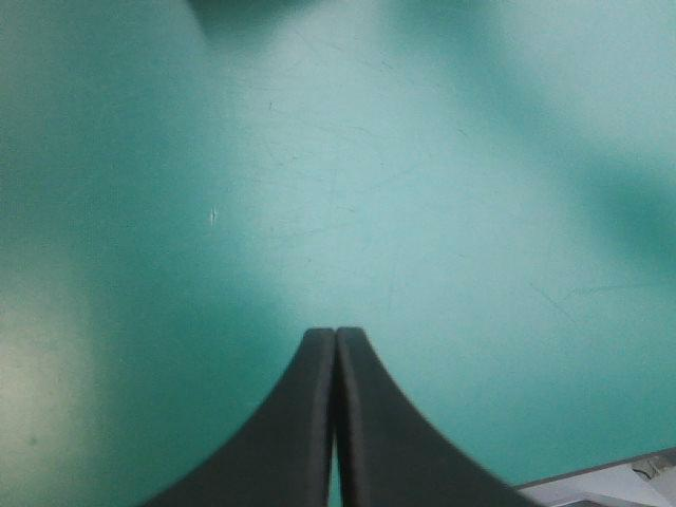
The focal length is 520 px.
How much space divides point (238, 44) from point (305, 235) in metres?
0.111

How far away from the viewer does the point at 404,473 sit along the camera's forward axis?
0.065 metres

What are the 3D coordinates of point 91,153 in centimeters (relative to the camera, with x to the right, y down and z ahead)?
(-12.5, -3.8, 27.1)

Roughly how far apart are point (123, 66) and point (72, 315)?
132 millimetres

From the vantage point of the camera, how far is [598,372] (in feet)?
0.967

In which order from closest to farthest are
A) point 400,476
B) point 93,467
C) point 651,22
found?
point 400,476
point 93,467
point 651,22

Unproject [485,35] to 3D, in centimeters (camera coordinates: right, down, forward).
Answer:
(9.0, -11.5, 31.4)

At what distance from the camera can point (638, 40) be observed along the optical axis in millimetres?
328

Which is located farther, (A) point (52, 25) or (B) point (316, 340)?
(A) point (52, 25)

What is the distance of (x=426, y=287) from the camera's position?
287 mm

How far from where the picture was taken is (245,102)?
0.283 m

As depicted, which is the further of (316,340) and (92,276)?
(92,276)

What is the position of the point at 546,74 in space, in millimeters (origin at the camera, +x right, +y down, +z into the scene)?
(128, -92, 316)

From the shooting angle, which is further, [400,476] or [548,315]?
[548,315]

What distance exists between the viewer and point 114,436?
0.255 metres

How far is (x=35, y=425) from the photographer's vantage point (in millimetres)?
251

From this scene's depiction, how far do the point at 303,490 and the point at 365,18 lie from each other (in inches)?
11.34

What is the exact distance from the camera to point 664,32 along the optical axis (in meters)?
0.332

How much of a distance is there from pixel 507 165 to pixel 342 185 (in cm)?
9.8

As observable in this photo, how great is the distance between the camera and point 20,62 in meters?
0.272

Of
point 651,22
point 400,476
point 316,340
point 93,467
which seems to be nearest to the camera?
point 400,476

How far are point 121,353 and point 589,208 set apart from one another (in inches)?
10.59

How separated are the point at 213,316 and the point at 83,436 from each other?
81 mm
